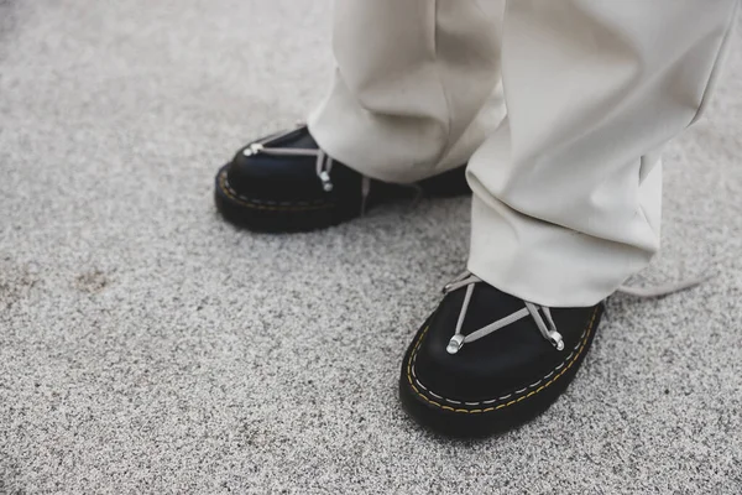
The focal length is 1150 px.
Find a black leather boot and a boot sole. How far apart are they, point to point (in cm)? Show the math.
Black leather boot: at (307, 186), depth: about 85.8 cm
Boot sole: at (308, 210), depth: about 86.4 cm
Gap across the image: about 1.8 cm
Depth gap = 86.4 - 85.8 = 0.6 cm
Total distance = sqrt(gap across the image^2 + depth gap^2) = sqrt(1.8^2 + 0.6^2) = 1.9 cm
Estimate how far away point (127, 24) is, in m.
1.115
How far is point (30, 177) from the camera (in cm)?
90.7
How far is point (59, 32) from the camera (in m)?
1.092
